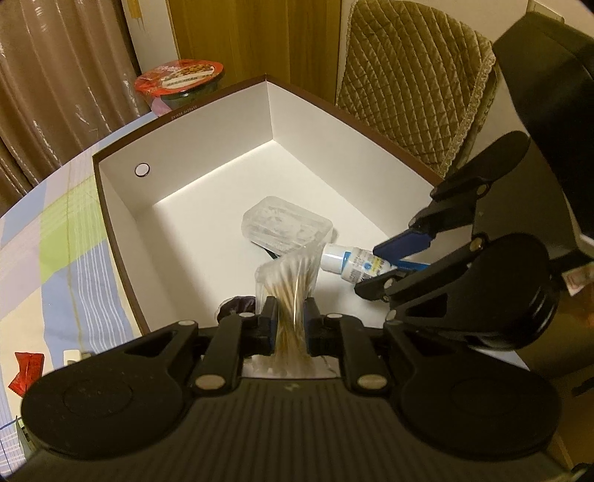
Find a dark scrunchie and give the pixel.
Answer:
(238, 308)

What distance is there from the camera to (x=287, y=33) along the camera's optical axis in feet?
1.945

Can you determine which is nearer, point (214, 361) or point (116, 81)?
point (214, 361)

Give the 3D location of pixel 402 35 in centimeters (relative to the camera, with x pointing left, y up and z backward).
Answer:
(-26.1, 47.5, -48.7)

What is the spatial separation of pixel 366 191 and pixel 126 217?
0.276 metres

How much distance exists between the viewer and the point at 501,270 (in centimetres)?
8.4

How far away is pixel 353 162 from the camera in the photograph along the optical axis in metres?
0.285

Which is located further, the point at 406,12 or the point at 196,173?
the point at 406,12

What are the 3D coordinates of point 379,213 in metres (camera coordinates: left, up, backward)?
(-0.097, 0.025, -0.295)

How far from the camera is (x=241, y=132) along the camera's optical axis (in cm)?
36.2

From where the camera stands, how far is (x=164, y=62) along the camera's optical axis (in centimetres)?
60.7

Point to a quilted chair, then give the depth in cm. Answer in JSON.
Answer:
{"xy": [412, 74], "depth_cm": 52.8}

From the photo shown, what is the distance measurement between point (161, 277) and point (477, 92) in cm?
62.6

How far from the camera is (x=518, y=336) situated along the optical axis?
0.067 meters

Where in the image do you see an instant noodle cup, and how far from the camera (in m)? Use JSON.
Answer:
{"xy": [182, 78], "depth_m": 0.384}

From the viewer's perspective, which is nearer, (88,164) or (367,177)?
(367,177)

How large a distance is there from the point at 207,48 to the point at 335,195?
18.79 inches

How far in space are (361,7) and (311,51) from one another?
0.215 meters

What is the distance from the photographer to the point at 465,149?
0.578 meters

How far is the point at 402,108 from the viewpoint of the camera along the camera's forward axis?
60.0cm
